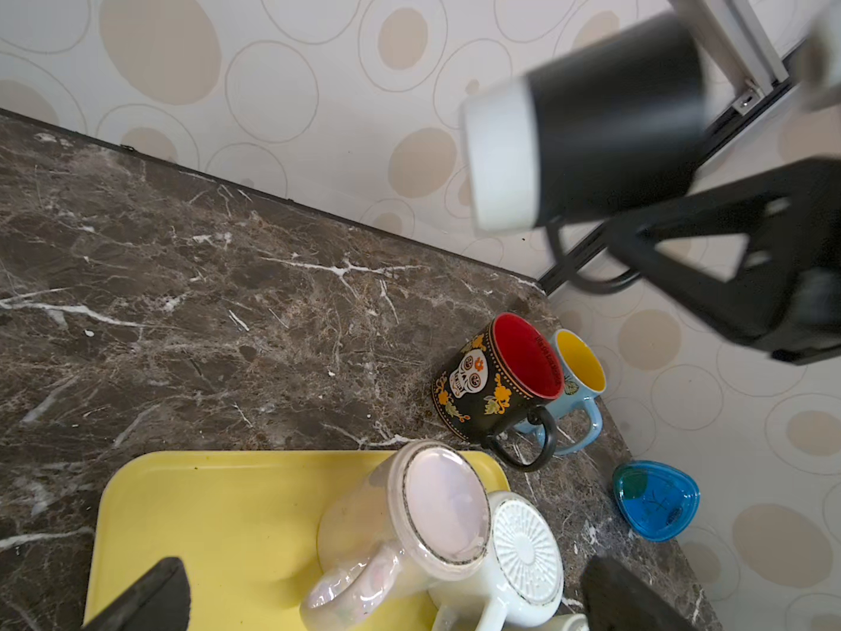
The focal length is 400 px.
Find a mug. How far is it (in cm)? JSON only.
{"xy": [497, 384], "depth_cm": 41.0}
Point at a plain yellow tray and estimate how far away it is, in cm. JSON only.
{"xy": [225, 510], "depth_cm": 29.5}
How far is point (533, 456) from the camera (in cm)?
53.0
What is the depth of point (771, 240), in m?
0.167
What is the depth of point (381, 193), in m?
0.607
